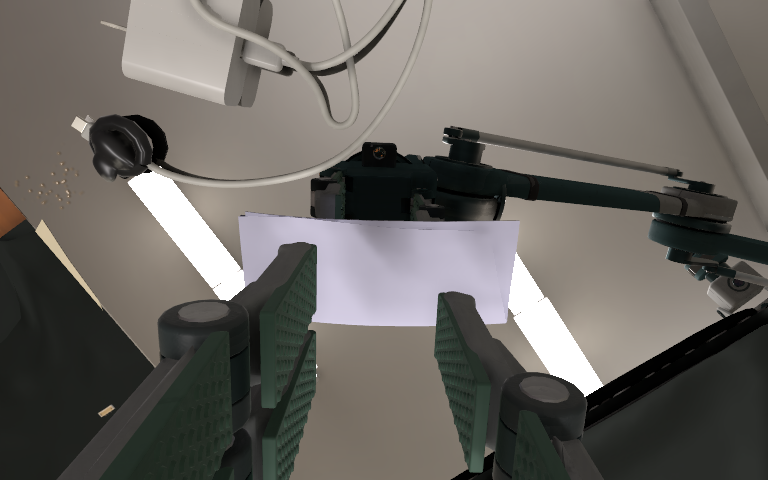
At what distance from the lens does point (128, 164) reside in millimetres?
230

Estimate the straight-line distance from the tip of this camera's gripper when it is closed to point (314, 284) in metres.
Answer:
0.03

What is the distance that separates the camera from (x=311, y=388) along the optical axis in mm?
189

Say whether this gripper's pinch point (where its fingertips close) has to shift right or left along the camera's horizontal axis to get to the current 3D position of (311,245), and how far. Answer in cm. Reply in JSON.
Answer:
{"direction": "left", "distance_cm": 2.4}

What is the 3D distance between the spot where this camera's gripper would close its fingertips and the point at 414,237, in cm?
8.7

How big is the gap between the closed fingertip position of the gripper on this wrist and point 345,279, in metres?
0.09

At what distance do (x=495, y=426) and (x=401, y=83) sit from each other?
154 mm

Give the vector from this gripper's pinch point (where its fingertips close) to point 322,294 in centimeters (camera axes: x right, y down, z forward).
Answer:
(-2.8, -1.0, 8.3)

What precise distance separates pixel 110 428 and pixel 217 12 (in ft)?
0.55

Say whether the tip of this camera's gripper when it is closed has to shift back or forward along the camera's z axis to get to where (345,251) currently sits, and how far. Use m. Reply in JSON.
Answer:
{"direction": "forward", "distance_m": 0.078}

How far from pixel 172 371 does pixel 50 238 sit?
200mm

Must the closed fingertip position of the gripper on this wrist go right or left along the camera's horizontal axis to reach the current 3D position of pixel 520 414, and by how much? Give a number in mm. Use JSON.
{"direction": "right", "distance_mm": 34}

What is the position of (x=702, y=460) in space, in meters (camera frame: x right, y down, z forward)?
(0.172, 0.119, 0.275)

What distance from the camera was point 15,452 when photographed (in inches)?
21.82

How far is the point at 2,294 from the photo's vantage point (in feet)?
1.69

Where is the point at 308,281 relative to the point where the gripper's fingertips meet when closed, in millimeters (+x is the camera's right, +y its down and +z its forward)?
(-23, -23, -2)

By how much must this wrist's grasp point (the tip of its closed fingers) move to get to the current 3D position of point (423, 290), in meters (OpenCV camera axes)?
(0.023, -0.012, 0.083)

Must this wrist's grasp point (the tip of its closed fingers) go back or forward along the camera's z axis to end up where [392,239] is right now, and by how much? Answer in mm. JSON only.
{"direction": "forward", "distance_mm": 77}

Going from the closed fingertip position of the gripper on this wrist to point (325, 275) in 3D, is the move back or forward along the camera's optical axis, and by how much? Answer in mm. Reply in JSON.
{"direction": "forward", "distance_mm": 81}

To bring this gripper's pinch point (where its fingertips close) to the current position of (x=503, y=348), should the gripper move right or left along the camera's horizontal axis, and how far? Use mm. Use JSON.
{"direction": "right", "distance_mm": 40}
